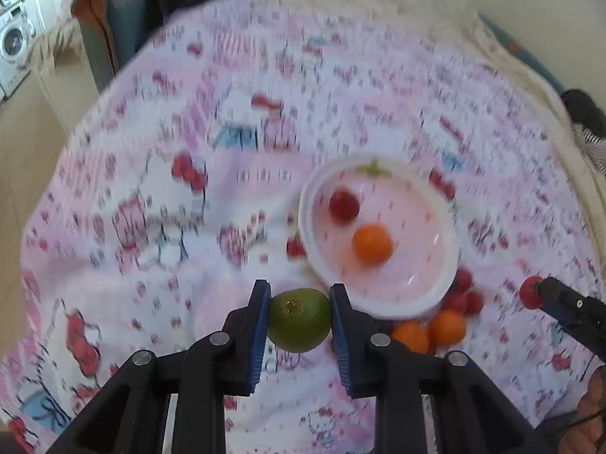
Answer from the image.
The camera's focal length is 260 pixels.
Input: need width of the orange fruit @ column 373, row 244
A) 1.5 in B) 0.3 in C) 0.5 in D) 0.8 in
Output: A)
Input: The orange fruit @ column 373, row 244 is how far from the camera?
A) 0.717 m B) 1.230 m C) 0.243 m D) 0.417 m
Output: C)
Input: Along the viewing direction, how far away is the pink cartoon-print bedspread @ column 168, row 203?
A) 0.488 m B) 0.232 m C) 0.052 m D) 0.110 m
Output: B)
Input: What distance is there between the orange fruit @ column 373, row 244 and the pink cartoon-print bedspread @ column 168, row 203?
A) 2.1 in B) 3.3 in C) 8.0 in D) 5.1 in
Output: C)
